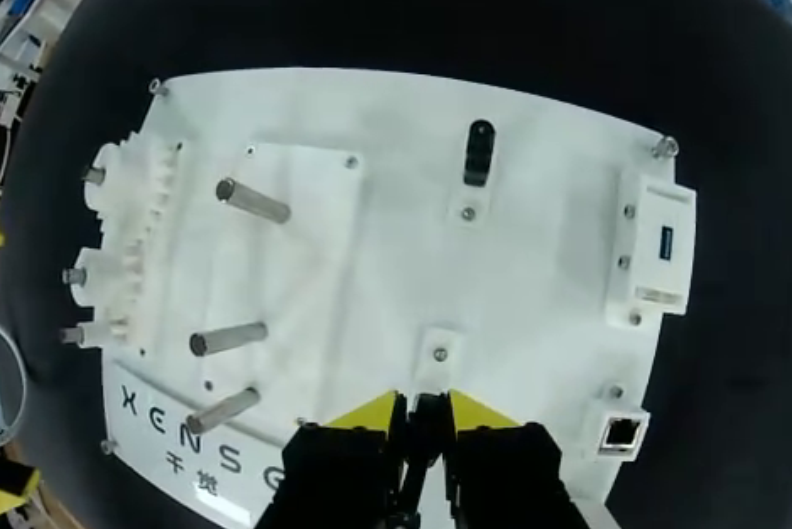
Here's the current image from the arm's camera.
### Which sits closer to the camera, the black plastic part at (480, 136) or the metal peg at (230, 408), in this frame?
the black plastic part

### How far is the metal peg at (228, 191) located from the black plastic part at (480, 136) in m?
0.08 meters

